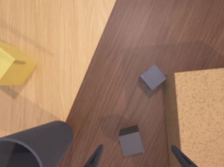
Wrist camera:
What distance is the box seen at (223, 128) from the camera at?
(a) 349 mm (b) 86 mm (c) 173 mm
c
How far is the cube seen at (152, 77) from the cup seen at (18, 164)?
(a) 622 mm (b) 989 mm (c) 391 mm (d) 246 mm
d
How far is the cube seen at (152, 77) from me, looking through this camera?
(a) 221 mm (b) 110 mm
a
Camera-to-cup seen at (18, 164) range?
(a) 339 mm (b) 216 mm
b
